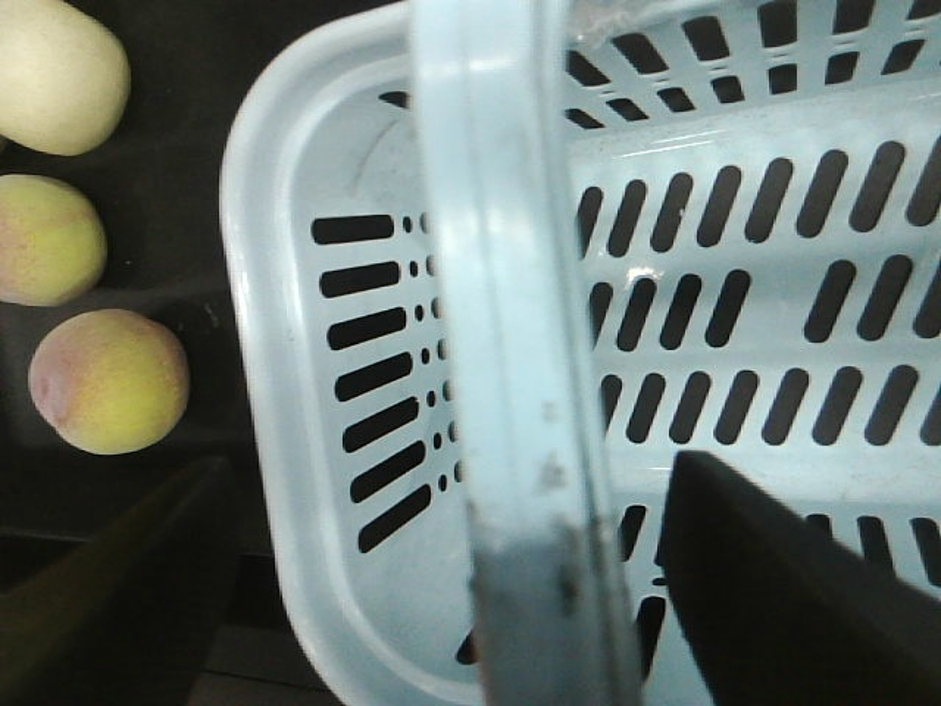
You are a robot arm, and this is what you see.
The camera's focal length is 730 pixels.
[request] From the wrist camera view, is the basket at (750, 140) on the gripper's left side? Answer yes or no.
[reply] no
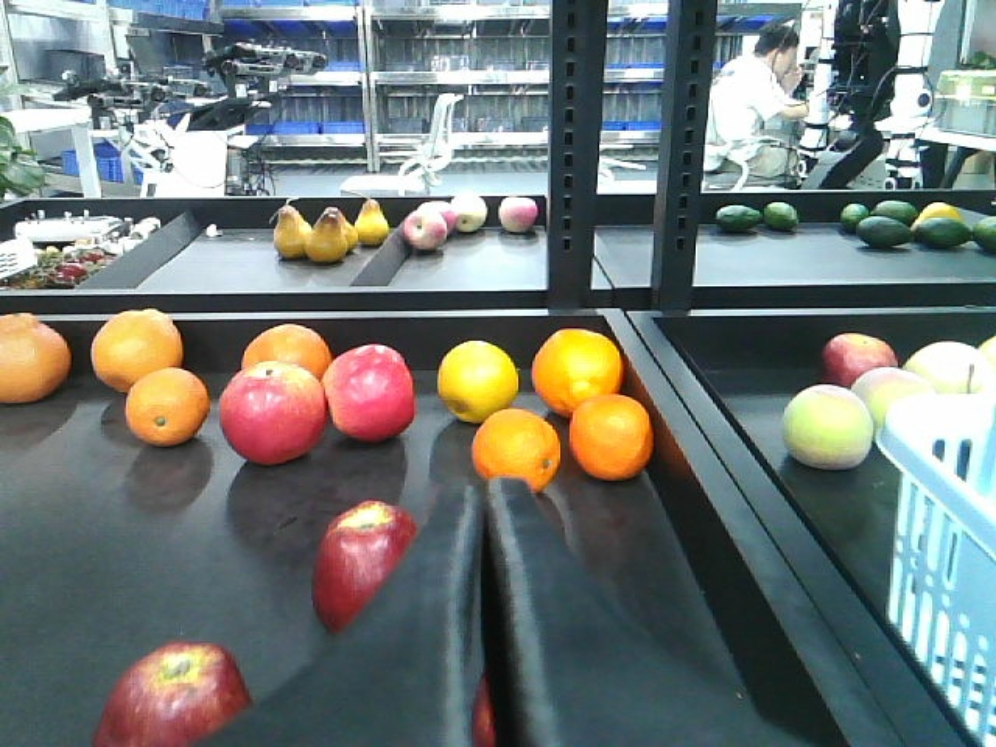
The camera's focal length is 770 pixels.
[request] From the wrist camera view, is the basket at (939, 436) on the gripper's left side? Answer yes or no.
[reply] no
